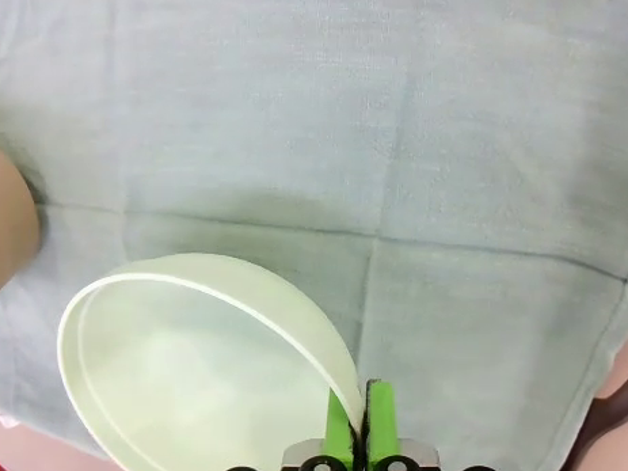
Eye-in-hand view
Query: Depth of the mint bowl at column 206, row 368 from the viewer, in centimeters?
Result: Close to 17.7 centimeters.
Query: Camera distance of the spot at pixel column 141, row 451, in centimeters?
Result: 17.6 centimeters from the camera.
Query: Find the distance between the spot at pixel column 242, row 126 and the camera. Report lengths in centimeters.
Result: Somewhere near 17.2 centimeters.
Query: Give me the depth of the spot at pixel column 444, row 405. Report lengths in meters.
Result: I'd estimate 0.201 meters.
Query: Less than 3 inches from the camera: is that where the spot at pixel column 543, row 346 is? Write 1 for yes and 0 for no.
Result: 0
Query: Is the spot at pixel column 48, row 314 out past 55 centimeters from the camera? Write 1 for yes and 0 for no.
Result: 0
